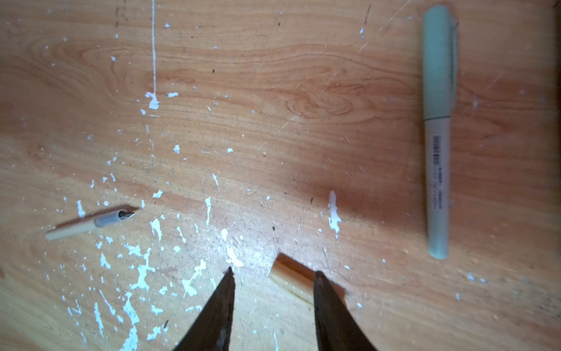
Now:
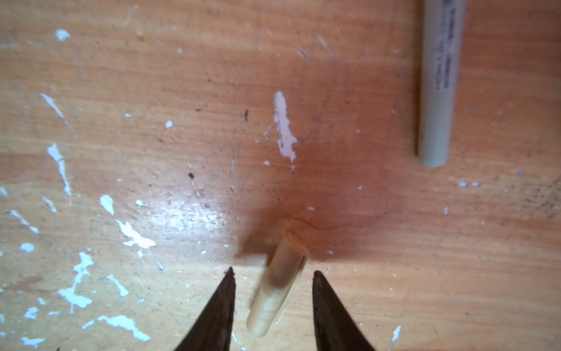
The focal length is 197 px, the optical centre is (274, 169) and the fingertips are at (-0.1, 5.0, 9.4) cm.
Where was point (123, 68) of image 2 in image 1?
[252, 167]
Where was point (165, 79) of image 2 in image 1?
[271, 175]
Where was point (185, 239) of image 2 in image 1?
[261, 267]
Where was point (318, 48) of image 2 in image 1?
[358, 171]
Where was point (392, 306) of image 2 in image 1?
out of view
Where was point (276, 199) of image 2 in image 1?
[323, 255]
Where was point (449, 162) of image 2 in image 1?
[455, 257]
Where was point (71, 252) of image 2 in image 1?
[196, 258]
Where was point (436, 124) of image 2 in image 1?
[437, 229]
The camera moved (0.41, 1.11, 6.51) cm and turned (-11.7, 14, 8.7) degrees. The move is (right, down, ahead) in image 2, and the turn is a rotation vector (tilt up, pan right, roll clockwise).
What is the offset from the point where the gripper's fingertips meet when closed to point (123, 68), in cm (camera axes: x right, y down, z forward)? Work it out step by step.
Same point in image 1: (252, 167)
Lens distortion: small
Corrected for the turn = (252, 167) rotated by (11.7, -14, -8.7) degrees = (196, 132)
Shift in x = 196 - 123 = 73 px
Pixels from centre = 196 - 274 = -78 px
Depth = (focal length × move right - pixels from centre × move ahead) / shift = (197 × 0.41 - (-78) × 6.51) / 73 = (80.77 - (-507.78)) / 73 = 588.55 / 73 = 8.1 cm
Right of the camera ≈ -6.2 cm
Down from the camera ≈ -3.9 cm
From the fingertips = (right, down, depth) - fingertips = (-6.2, -3.9, 8.1) - (-0.1, 5.0, 9.4) = (-6.1, -8.9, -1.3) cm
Between the fingers? no
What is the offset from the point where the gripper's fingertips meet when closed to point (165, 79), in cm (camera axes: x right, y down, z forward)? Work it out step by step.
Same point in image 1: (271, 175)
Lens distortion: small, but non-square pixels can throw off triangulation
Depth by eye ≈ 8.0 cm
Right of the camera ≈ -4.4 cm
Down from the camera ≈ -3.4 cm
From the fingertips = (right, down, depth) - fingertips = (-4.4, -3.4, 8.0) - (-0.1, 5.0, 9.4) = (-4.3, -8.4, -1.4) cm
Between the fingers? no
